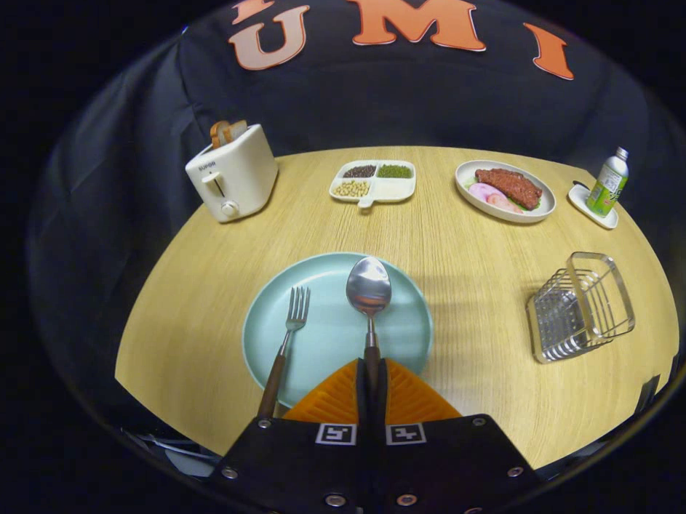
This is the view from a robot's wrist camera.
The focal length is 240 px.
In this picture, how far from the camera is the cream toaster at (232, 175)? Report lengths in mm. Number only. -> 363
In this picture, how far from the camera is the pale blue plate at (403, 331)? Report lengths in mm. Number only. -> 226
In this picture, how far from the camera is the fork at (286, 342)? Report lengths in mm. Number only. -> 234
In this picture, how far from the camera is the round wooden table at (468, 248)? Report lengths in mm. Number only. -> 294
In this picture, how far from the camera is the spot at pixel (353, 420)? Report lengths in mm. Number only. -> 74
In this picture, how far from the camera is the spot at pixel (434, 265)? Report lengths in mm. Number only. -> 287
